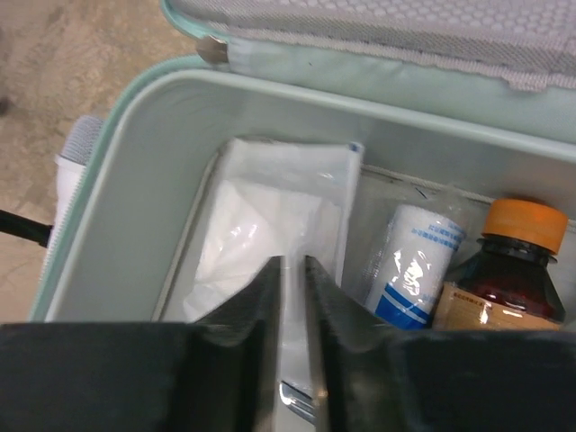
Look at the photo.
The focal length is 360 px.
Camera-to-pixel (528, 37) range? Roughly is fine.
roughly 4 inches
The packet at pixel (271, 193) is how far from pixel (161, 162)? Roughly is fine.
roughly 2 inches
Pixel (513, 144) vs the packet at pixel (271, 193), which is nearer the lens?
pixel (513, 144)
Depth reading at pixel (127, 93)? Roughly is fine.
roughly 6 inches
